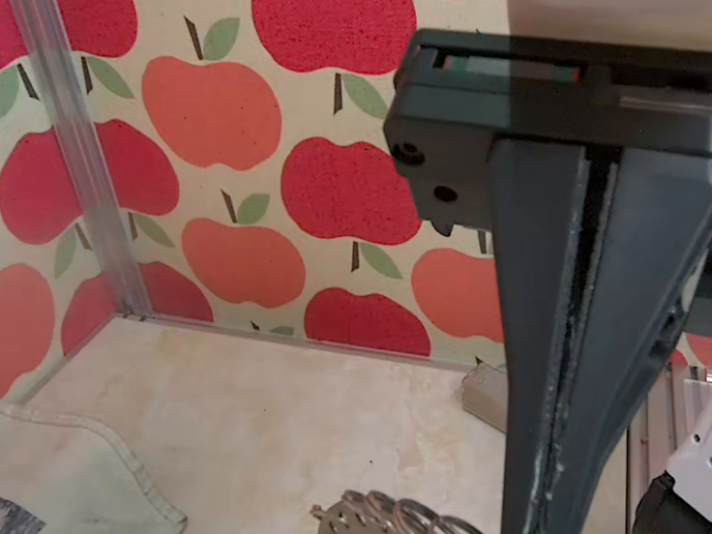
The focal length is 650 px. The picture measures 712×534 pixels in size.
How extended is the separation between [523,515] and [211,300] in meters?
0.920

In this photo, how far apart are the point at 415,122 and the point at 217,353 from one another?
78.4cm

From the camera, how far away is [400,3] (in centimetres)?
67.9

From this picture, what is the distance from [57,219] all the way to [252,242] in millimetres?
253

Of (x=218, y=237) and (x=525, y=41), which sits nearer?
(x=525, y=41)

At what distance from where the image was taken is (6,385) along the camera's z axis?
87.3 cm

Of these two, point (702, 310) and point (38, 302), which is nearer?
point (702, 310)

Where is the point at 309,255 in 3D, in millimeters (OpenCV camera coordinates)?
(-55, -13, 889)

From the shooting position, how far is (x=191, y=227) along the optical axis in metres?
0.944

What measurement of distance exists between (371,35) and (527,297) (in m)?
0.633

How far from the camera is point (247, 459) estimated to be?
72.9 cm

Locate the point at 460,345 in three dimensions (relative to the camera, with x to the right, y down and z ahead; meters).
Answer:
(0.148, 0.100, 0.867)

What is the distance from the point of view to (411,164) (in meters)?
0.153

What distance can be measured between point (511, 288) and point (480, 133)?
0.106 feet

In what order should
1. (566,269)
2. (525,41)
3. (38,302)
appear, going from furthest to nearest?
(38,302) > (525,41) > (566,269)

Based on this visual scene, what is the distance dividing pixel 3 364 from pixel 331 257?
418 mm

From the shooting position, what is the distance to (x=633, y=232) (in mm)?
115

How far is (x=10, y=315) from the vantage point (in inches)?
34.24

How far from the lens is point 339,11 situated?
2.326 feet

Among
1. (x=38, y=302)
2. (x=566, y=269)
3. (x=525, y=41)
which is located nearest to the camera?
(x=566, y=269)

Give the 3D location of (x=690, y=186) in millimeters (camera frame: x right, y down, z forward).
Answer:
(62, -14, 113)

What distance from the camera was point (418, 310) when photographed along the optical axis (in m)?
0.863
